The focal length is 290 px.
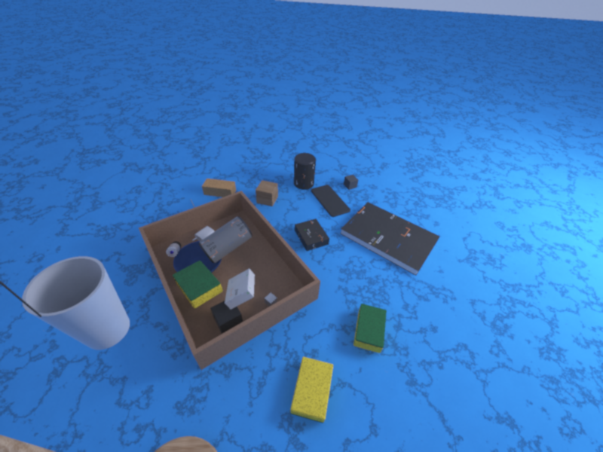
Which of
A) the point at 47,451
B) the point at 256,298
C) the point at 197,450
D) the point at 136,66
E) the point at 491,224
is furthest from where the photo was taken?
the point at 136,66

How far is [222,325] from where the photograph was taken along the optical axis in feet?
2.028

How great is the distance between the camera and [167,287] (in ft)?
2.121

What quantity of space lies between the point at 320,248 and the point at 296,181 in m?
0.294

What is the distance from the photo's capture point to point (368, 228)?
0.881 meters

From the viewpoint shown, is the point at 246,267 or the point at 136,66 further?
the point at 136,66

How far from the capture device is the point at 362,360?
62.4 centimetres

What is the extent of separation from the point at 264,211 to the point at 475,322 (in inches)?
25.71

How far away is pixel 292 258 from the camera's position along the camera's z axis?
744 millimetres

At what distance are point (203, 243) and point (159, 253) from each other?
0.587ft

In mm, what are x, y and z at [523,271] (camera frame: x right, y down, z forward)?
(617, 127, 813)

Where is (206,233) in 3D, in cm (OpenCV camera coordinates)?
(-27.0, 2.0, 83.4)

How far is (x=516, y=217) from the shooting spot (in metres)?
0.976

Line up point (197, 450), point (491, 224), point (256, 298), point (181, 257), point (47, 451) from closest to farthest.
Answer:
point (47, 451), point (197, 450), point (256, 298), point (181, 257), point (491, 224)

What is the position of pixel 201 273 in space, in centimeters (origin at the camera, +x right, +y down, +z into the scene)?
(-23.1, 11.1, 67.5)

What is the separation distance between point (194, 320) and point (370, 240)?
51.0cm

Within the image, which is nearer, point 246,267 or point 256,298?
point 256,298

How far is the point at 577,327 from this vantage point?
69.8 centimetres

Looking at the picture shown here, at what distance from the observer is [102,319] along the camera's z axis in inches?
12.86

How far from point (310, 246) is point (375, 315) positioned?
0.260m

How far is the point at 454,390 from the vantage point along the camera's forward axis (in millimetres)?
588

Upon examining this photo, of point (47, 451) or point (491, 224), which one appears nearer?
point (47, 451)

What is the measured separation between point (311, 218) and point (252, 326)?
0.422 meters
